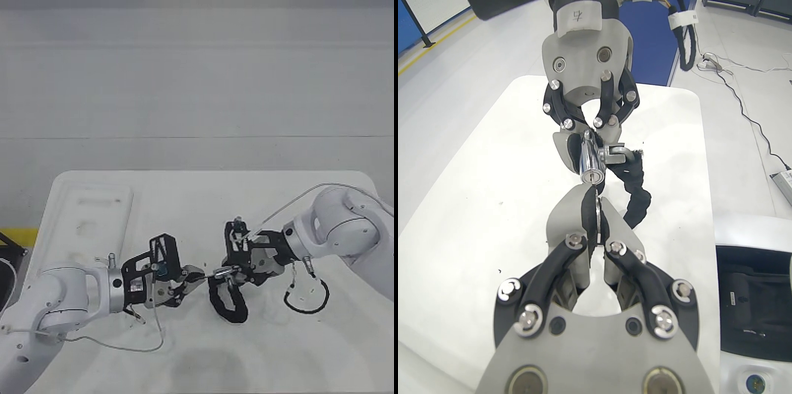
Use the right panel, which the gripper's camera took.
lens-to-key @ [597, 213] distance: 0.4 ft
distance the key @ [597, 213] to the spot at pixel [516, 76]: 7.2 ft
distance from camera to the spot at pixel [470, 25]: 8.6 ft
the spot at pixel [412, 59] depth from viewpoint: 7.0 ft
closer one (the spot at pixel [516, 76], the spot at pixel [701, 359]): The spot at pixel [701, 359]
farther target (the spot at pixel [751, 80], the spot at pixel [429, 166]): The spot at pixel [751, 80]
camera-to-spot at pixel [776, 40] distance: 6.7 ft
